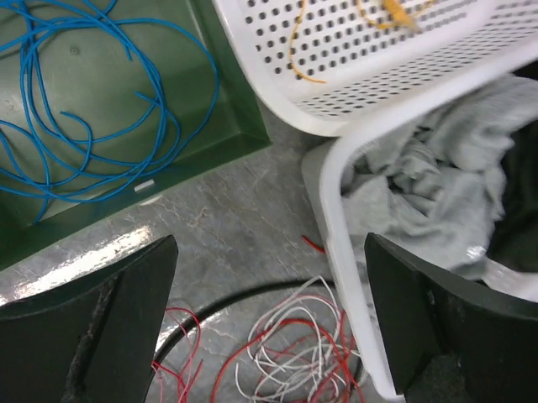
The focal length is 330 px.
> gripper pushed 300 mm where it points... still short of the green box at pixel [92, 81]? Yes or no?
no
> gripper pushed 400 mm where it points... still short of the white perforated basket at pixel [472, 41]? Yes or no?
no
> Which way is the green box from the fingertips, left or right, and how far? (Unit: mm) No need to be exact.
left by 124
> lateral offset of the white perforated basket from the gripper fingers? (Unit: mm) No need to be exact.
right by 198
